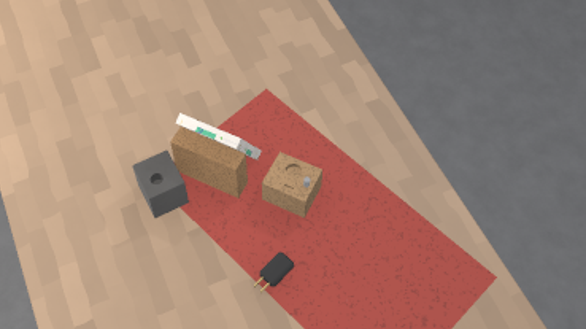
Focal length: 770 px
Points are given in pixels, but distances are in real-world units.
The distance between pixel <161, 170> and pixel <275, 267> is 22.6 cm.
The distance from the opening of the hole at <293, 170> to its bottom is 0.8 cm.
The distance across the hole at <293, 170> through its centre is 2.5 cm.
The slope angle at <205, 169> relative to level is 90 degrees.
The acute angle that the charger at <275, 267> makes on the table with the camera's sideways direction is 47 degrees.
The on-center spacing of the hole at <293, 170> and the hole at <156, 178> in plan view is 20.8 cm.
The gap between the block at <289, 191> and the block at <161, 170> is 11.5 cm.
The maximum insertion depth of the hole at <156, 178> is 1.9 cm.
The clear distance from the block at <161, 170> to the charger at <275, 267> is 16.4 cm.
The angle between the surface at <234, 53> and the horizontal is 0 degrees.
